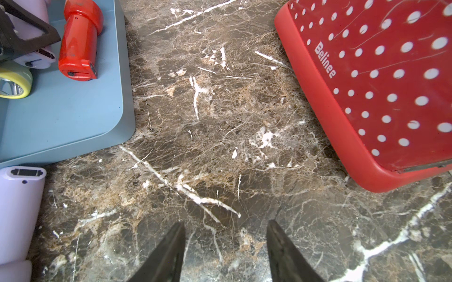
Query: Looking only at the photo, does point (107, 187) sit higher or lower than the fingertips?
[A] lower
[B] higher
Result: [B] higher
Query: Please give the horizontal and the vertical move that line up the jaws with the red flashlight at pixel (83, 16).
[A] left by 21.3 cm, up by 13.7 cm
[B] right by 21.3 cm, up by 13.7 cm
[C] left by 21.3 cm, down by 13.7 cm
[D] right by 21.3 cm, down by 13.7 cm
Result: [A] left by 21.3 cm, up by 13.7 cm
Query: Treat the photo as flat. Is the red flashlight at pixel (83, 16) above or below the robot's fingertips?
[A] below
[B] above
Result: [B] above
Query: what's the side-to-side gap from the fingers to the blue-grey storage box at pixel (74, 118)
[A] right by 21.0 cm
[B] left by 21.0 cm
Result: [B] left by 21.0 cm
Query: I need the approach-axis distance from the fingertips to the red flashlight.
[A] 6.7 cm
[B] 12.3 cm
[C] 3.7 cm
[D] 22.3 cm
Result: [D] 22.3 cm
